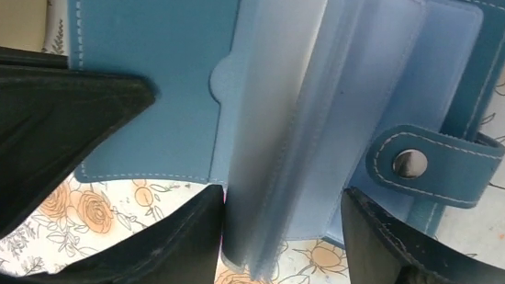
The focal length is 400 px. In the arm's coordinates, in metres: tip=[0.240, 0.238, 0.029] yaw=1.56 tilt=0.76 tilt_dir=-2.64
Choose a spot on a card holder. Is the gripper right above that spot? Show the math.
Card holder: at (292, 125)
Spot straight below the gripper: (281, 194)
Offset right in the image ≈ 0.015 m
Offset up in the image ≈ 0.031 m
Image right, in the arm's axes = (cos(yaw), sin(yaw)) = (cos(1.56), sin(1.56)) = (0.011, 1.000)
Image up, in the arm's axes = (-sin(yaw), cos(yaw)) = (-1.000, 0.011)
Move = offset right · image right + offset up · image up = 0.015 · (0.011, 1.000) + 0.031 · (-1.000, 0.011) = (-0.031, 0.015) m
New position = tip + move = (0.240, 0.238) + (-0.031, 0.015) = (0.209, 0.253) m
Distance to move = √((-0.031)² + 0.015²) = 0.034 m
Lined up (within 0.02 m)? 0.034 ≥ 0.02, so no
